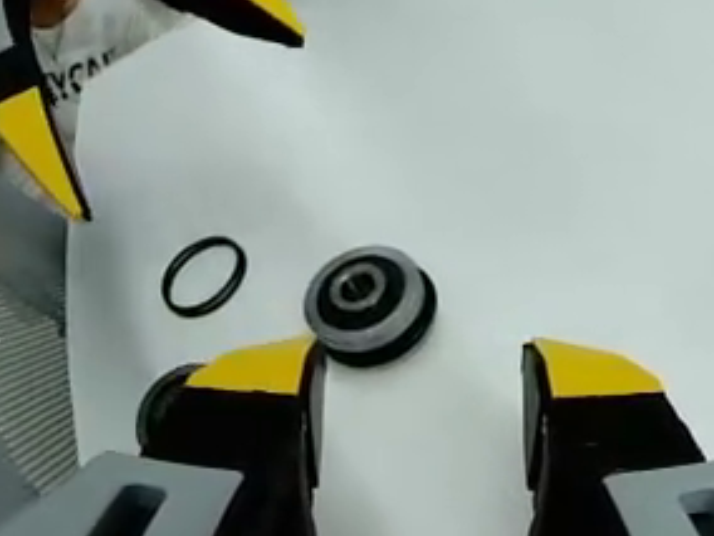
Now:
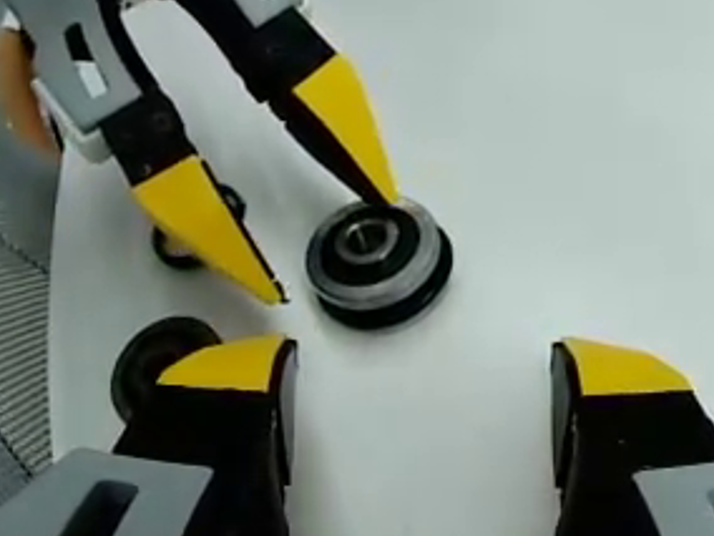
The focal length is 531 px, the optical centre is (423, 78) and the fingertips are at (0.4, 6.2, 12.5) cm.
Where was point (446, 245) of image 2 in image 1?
[429, 288]
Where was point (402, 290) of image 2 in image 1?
[392, 331]
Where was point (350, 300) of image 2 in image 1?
[346, 343]
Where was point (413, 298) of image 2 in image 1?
[402, 338]
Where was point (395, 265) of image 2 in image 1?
[385, 310]
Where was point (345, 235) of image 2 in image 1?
[338, 284]
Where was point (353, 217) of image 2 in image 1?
[344, 267]
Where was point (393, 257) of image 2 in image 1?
[382, 303]
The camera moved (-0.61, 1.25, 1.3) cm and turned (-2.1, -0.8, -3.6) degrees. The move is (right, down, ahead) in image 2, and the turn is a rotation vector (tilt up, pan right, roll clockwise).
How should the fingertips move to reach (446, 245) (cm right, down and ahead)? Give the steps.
Same point in image 1: (429, 288)
Lens distortion: small
Corrected for the turn = (429, 288) rotated by (2.1, 0.8, 3.6) degrees = (424, 266)
Disparity in x = 424 - 446 = -22 px
Pixels from centre = 424 - 423 = 1 px
Depth = (focal length * move right - pixels from centre * move ahead) / disparity = (531 * (-0.61) - 1 * 1.3) / (-22) = (-323.91 - 1.3) / (-22) = -325.21 / (-22) = 14.8 cm
Right of the camera ~ 0.7 cm
Down from the camera ~ 4.8 cm
Offset = (right, down, depth) - fingertips = (0.7, 4.8, 14.8) - (0.4, 6.2, 12.5) = (0.3, -1.4, 2.3) cm
Would the fingertips close on that exact spot? no
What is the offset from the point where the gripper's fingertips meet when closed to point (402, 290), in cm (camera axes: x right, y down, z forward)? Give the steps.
Same point in image 1: (392, 331)
Lens distortion: too large to triangulate
Estimated depth ~ 14.1 cm
Right of the camera ~ -0.6 cm
Down from the camera ~ 6.0 cm
Offset = (right, down, depth) - fingertips = (-0.6, 6.0, 14.1) - (0.4, 6.2, 12.5) = (-1.0, -0.2, 1.6) cm
Would the fingertips close on that exact spot? no
